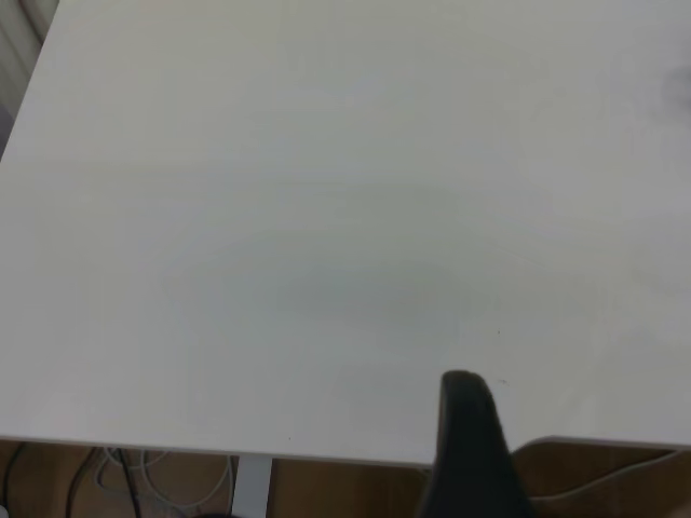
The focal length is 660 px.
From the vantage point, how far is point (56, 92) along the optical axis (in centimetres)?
59.4

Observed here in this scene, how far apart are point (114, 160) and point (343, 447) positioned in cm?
30.8

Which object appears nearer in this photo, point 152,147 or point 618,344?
point 618,344

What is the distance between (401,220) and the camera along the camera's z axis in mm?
530

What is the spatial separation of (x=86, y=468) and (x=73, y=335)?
906 mm

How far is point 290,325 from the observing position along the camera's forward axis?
49.2 centimetres

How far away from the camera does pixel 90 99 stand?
0.589 meters

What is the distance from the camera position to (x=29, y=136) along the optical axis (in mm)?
573

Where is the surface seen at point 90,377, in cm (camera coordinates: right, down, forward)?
(-18.8, 7.9, 47.8)

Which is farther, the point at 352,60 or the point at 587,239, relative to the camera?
the point at 352,60

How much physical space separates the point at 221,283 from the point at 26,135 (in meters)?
0.228

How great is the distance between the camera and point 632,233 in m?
0.520

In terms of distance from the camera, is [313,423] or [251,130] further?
[251,130]

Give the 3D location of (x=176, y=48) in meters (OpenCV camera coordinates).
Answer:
(-0.162, -0.202, 0.614)

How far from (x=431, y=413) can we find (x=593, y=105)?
1.754 feet

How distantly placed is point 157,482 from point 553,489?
2.421 feet

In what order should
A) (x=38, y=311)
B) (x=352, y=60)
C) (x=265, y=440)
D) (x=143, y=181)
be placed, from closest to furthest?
(x=265, y=440)
(x=38, y=311)
(x=143, y=181)
(x=352, y=60)

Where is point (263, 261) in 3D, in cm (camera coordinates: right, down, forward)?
(-7.0, -0.4, 51.6)

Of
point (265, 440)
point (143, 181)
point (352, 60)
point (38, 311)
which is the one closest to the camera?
point (265, 440)

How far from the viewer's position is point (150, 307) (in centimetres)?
50.1

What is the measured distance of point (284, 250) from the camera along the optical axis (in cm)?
52.0

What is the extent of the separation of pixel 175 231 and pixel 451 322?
9.03 inches

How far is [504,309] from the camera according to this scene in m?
0.495
